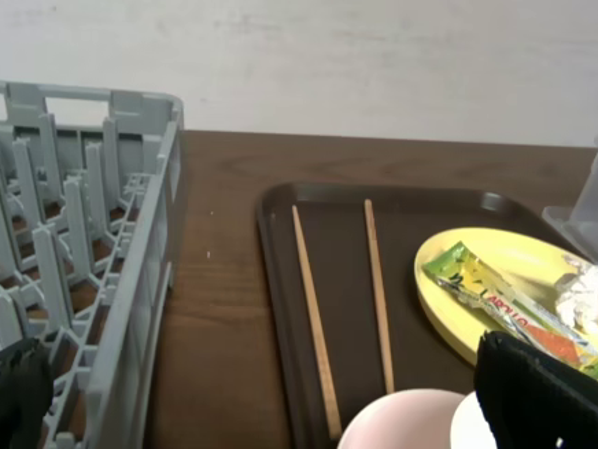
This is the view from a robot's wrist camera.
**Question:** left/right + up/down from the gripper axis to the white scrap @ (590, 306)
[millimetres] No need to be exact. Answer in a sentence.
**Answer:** It's 249 mm right and 142 mm down in the gripper's frame.

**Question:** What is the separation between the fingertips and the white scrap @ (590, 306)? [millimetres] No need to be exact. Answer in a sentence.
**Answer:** It measures 344 mm.

